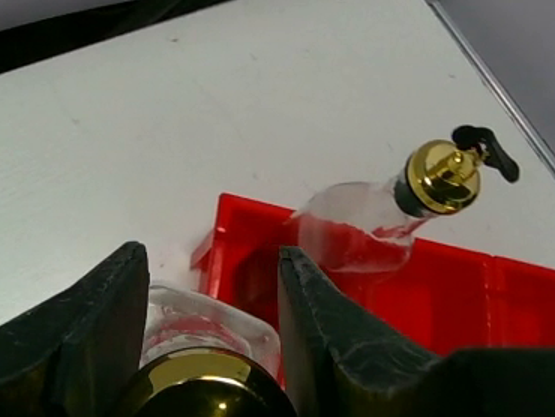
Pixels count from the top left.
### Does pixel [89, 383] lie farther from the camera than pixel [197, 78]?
No.

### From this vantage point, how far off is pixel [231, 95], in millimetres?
567

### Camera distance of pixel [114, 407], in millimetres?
100

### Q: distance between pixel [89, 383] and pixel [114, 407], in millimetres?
16

